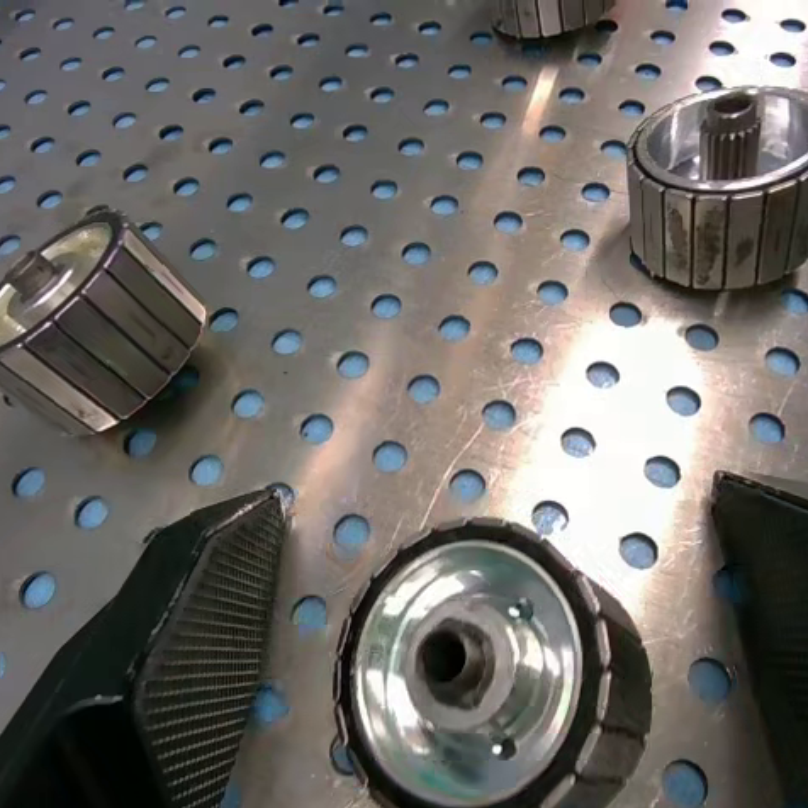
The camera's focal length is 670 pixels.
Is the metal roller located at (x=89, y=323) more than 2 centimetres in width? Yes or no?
Yes.
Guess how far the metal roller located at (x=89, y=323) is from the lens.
11.4 centimetres.
